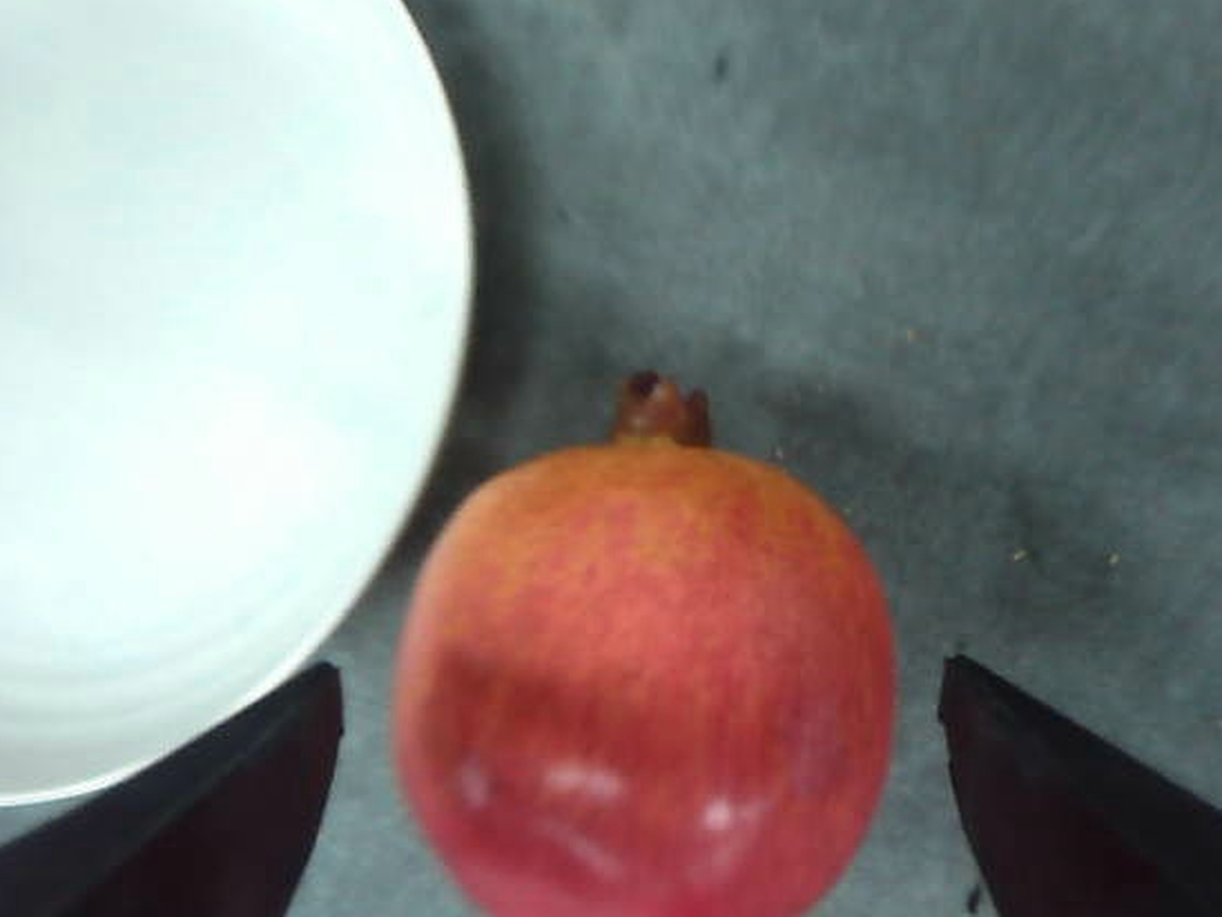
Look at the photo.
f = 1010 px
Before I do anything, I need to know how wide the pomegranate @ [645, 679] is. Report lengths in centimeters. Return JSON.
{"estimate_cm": 7.2}
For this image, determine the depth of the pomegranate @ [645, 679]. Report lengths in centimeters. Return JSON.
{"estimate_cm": 12.5}
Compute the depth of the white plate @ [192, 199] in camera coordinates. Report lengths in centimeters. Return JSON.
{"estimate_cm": 22.1}
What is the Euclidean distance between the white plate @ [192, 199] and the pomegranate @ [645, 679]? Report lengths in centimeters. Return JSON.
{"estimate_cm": 16.0}
